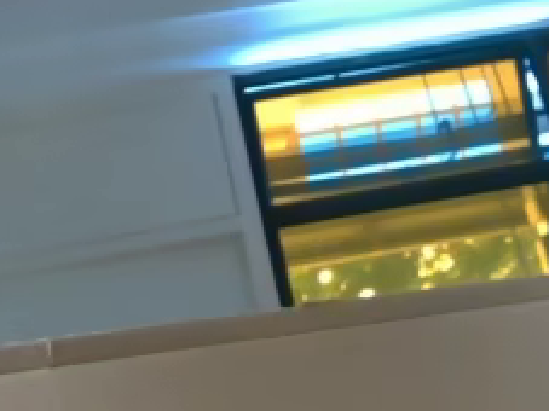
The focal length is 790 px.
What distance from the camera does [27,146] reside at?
106.81 inches

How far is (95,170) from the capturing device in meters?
2.678

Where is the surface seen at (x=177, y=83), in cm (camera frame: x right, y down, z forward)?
(-33.4, -41.1, 275.0)

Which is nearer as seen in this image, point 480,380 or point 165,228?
point 480,380

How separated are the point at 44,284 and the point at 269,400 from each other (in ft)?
6.058

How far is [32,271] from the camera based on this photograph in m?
2.546

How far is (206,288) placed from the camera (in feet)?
8.281

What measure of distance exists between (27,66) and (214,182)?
2.275ft

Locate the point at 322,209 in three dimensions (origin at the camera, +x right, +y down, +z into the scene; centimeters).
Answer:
(16.2, 1.9, 267.7)

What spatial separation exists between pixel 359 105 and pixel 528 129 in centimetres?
60.2

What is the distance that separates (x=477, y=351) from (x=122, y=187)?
1.934m

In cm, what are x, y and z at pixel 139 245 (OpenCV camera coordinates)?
(-44.6, 13.6, 257.8)

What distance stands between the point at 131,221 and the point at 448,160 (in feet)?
3.628

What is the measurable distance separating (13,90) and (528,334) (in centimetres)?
211.9

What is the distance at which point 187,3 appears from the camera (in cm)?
246.8

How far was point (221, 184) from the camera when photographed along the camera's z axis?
266.3 centimetres

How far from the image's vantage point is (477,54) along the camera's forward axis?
2879 mm

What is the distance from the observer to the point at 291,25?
2.592m

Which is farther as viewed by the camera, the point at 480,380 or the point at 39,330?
the point at 39,330

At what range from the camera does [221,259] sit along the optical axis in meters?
2.562
